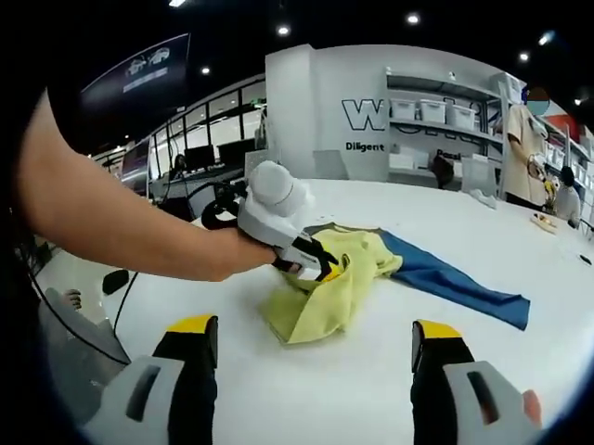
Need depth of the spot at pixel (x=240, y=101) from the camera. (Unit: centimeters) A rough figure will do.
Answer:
309 cm
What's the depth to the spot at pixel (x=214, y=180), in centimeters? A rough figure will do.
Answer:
201 cm
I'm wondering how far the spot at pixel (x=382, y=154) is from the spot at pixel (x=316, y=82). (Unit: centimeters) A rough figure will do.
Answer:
140 cm
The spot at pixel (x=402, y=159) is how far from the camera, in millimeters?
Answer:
1816 mm
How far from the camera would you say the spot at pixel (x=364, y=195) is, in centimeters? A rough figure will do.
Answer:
81 cm
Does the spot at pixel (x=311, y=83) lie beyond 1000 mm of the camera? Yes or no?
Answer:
Yes
